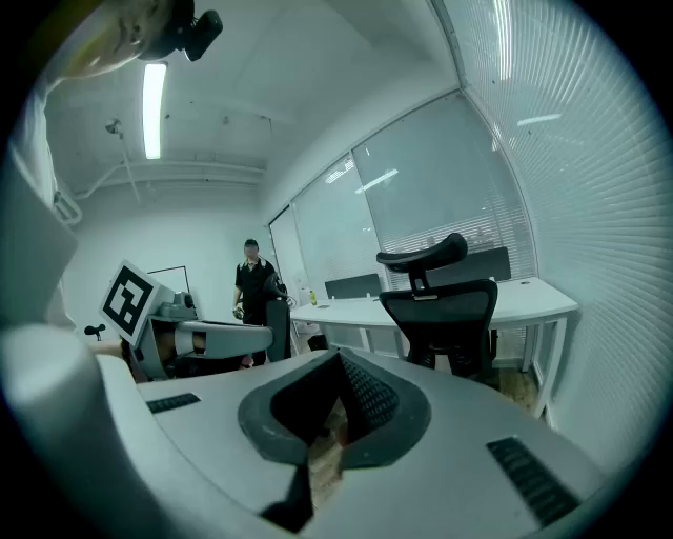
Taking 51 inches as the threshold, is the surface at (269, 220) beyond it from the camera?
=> yes
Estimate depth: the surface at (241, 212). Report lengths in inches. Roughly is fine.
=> 111 inches from the camera.
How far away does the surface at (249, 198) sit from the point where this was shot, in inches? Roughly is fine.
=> Its depth is about 117 inches.
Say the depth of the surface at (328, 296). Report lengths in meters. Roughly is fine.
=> 2.07 meters or so.
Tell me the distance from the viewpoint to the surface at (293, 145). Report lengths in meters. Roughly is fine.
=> Depth: 2.08 meters.
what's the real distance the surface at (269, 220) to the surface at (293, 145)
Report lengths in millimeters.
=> About 1397 millimeters.
